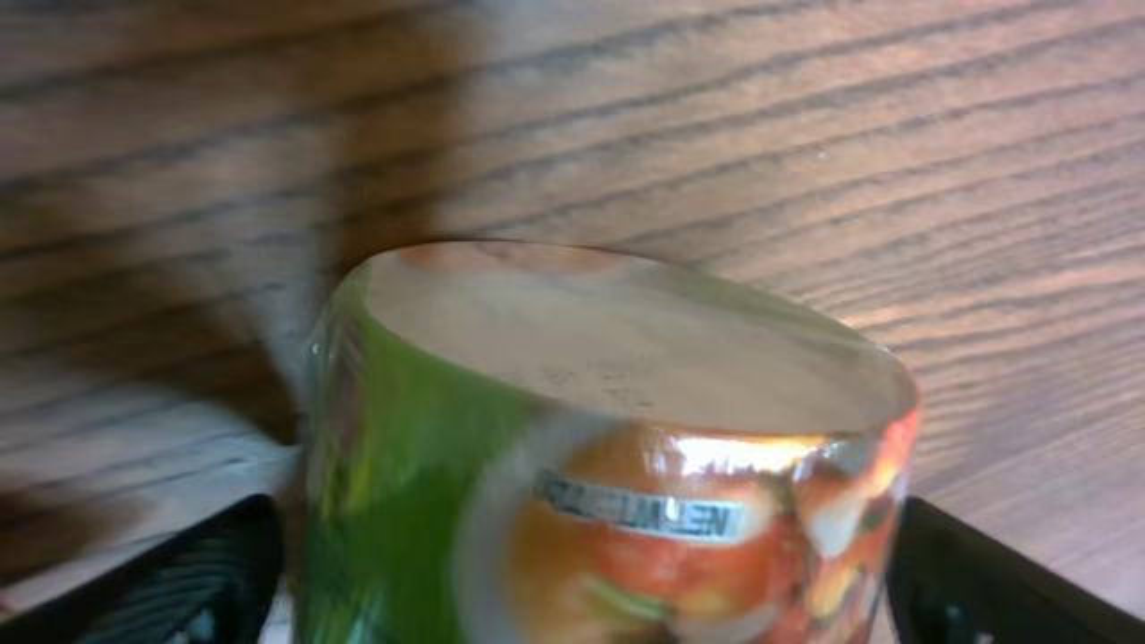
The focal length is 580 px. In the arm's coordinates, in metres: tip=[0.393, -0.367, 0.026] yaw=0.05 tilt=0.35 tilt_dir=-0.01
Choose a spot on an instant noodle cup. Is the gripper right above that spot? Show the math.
Instant noodle cup: pixel (614, 437)
Going straight down, the gripper lands at: (520, 420)
Offset right in the picture ≈ -0.003 m
Offset up in the picture ≈ 0.036 m (as if seen from straight overhead; perspective puts the point's pixel below the landing spot)
Picture right, in the arm's axes = (cos(yaw), sin(yaw)) = (cos(0.05), sin(0.05)) = (0.999, 0.050)
Picture up, in the arm's axes = (-sin(yaw), cos(yaw)) = (-0.050, 0.999)
Move = offset right × picture right + offset up × picture up = -0.003 × (0.999, 0.050) + 0.036 × (-0.050, 0.999) = (-0.005, 0.036) m
New position = tip + move = (0.393, -0.367) + (-0.005, 0.036) = (0.388, -0.331) m
Length of the move = √((-0.005)² + 0.036²) = 0.036 m
Lined up (within 0.02 m)? 0.036 ≥ 0.02, so no
